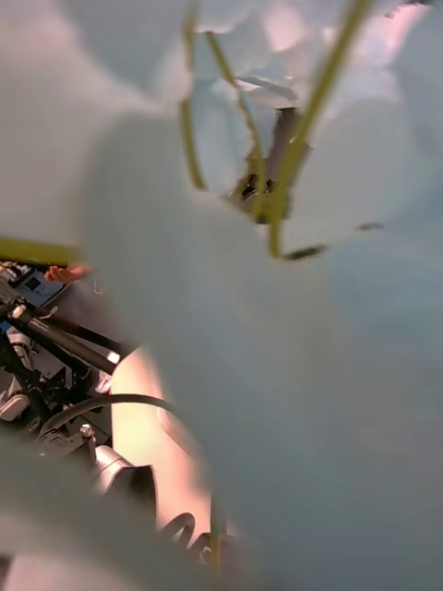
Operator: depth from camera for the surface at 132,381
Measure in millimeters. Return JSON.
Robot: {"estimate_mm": 843}
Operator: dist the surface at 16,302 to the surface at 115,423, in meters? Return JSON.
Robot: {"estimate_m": 0.577}
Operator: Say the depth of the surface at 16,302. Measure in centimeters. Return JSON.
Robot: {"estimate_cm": 110.3}
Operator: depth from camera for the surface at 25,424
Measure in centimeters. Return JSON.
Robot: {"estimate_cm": 227.8}
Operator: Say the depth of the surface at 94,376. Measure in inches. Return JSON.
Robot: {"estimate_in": 88.2}
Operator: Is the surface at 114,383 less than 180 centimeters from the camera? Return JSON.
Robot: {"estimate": true}
